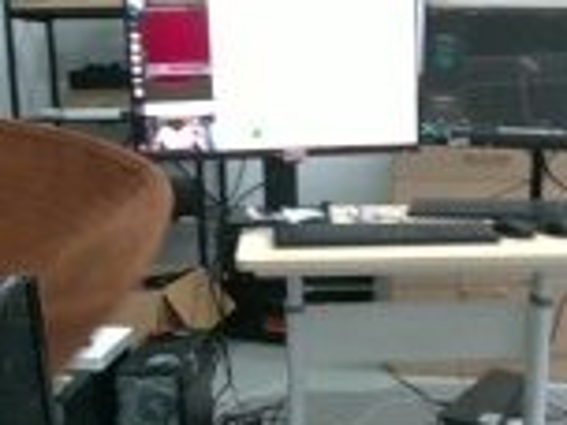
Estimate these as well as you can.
distance from camera to the monitor located at (x=277, y=68)? Give it in meters. No need to be exact. Digits only.
Answer:
1.8
Need depth of point (x=497, y=370) from the camera. Give it in meters. No need to be exact. Digits only.
Answer:
2.4
If I'm looking through this camera, how far away is point (x=184, y=83)? Give it in meters. No need to be exact. Digits only.
Answer:
1.8
point (x=345, y=180) further from lens than point (x=214, y=109)
Answer:
Yes.
When you look at this photo, can you tell me which of the two, point (x=221, y=423) or point (x=292, y=27), is positioned farther away from the camera that took it?
Answer:
point (x=221, y=423)
